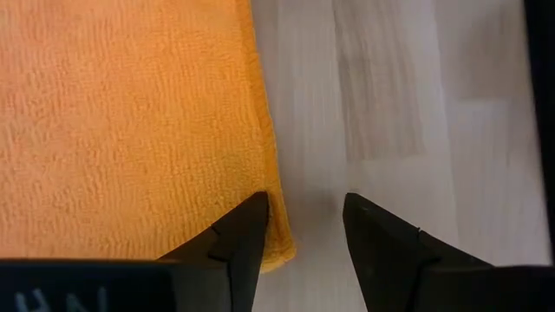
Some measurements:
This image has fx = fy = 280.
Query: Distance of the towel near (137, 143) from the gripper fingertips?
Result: 6.9 cm.
